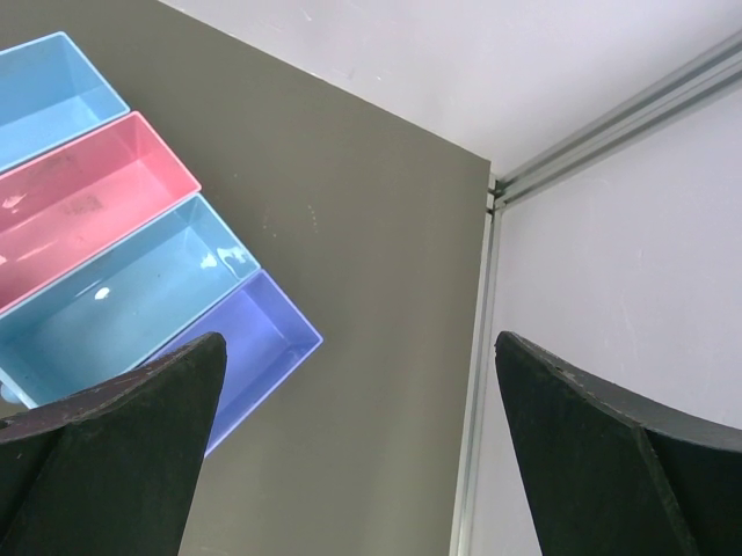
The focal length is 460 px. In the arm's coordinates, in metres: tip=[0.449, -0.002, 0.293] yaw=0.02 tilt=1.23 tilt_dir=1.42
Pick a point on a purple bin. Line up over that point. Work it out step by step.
Purple bin: at (269, 336)
Spot straight below the gripper: (224, 395)
Error right in the picture ≈ 0.034 m
Error up in the picture ≈ 0.052 m
Picture right, in the arm's axes = (cos(yaw), sin(yaw)) = (cos(0.02), sin(0.02)) = (1.000, 0.020)
Picture up, in the arm's axes = (-sin(yaw), cos(yaw)) = (-0.020, 1.000)
Move = error right · picture right + error up · picture up = 0.034 · (1.000, 0.020) + 0.052 · (-0.020, 1.000) = (0.033, 0.053) m
Target = tip + move = (0.449, -0.002) + (0.033, 0.053) = (0.482, 0.051) m
Distance to move = √(0.033² + 0.053²) = 0.062 m
Already lined up (within 0.02 m)? 0.062 ≥ 0.02, so no
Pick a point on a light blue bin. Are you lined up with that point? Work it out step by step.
Light blue bin: at (55, 97)
Spot straight below the gripper: (224, 395)
Error right in the picture ≈ -0.160 m
Error up in the picture ≈ 0.229 m
Picture right, in the arm's axes = (cos(yaw), sin(yaw)) = (cos(0.02), sin(0.02)) = (1.000, 0.020)
Picture up, in the arm's axes = (-sin(yaw), cos(yaw)) = (-0.020, 1.000)
Move = error right · picture right + error up · picture up = -0.160 · (1.000, 0.020) + 0.229 · (-0.020, 1.000) = (-0.165, 0.226) m
Target = tip + move = (0.449, -0.002) + (-0.165, 0.226) = (0.284, 0.224) m
Distance to move = √((-0.165)² + 0.226²) = 0.280 m
Lined up (within 0.02 m)? 0.280 ≥ 0.02, so no
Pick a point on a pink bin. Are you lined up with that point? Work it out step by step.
Pink bin: at (73, 202)
Spot straight below the gripper: (224, 395)
Error right in the picture ≈ -0.134 m
Error up in the picture ≈ 0.146 m
Picture right, in the arm's axes = (cos(yaw), sin(yaw)) = (cos(0.02), sin(0.02)) = (1.000, 0.020)
Picture up, in the arm's axes = (-sin(yaw), cos(yaw)) = (-0.020, 1.000)
Move = error right · picture right + error up · picture up = -0.134 · (1.000, 0.020) + 0.146 · (-0.020, 1.000) = (-0.137, 0.143) m
Target = tip + move = (0.449, -0.002) + (-0.137, 0.143) = (0.312, 0.141) m
Distance to move = √((-0.137)² + 0.143²) = 0.198 m
Lined up (within 0.02 m)? 0.198 ≥ 0.02, so no
